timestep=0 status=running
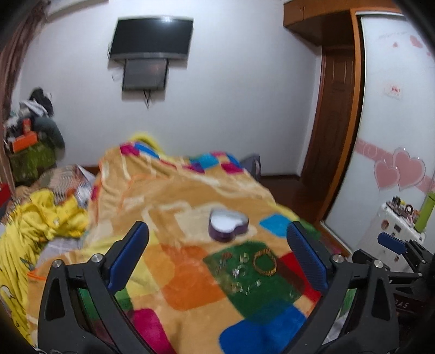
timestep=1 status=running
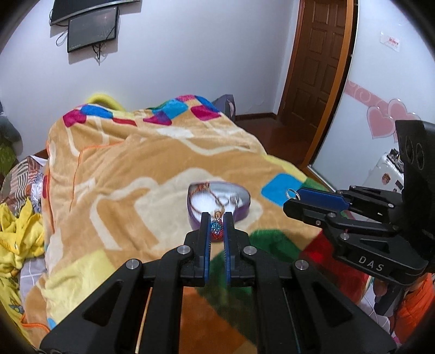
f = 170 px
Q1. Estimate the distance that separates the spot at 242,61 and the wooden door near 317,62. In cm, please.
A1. 85.6 cm

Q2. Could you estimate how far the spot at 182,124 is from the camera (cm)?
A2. 67.1 cm

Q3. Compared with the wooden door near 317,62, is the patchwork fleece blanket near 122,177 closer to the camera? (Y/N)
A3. Y

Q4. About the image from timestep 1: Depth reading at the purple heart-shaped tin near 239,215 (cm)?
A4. 24.8 cm

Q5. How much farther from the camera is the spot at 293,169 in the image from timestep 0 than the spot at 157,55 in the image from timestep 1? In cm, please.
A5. 126.4 cm

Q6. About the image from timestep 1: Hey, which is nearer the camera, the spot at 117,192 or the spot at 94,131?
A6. the spot at 117,192

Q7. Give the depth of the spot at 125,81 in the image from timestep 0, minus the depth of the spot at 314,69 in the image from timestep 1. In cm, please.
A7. -23.9 cm

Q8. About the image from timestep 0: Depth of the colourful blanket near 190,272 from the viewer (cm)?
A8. 24.0 cm

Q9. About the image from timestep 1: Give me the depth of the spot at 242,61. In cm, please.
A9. 143.2 cm

